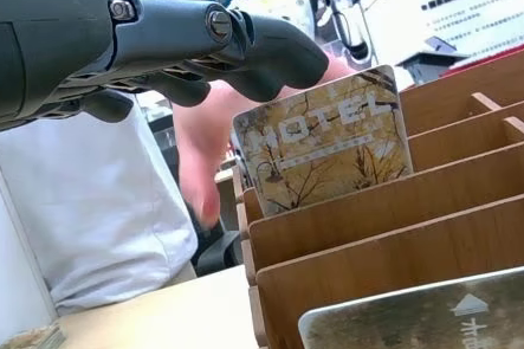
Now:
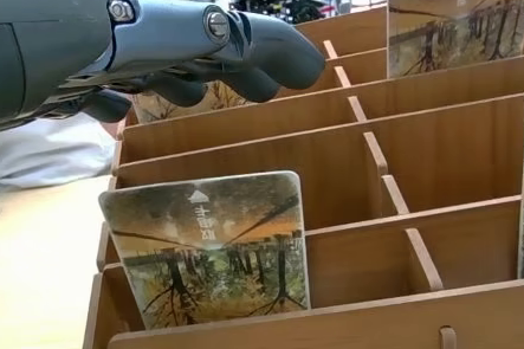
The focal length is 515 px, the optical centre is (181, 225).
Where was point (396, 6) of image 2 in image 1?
out of view
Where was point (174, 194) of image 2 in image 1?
[428, 305]
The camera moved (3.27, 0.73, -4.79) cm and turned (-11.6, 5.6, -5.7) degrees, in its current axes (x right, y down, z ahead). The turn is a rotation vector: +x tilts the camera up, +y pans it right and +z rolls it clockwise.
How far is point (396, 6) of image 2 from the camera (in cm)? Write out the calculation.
In image 1: out of view, so can't triangulate
Depth by eye ≈ 18.9 cm
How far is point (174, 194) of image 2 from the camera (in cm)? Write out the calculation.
In image 1: (428, 305)
Lens distortion: small
With the camera's turn undone = (428, 305) rotated by (11.6, -5.6, 5.7) degrees = (362, 219)
Parallax in x = 362 - 174 = 188 px
Pixels from centre = 362 - 181 = 181 px
Depth = (focal length · move right - pixels from centre · move ahead) / parallax = (515 · 3.27 - 181 · (-4.79)) / 188 = (1684.05 - (-866.99)) / 188 = 2551.04 / 188 = 13.6 cm
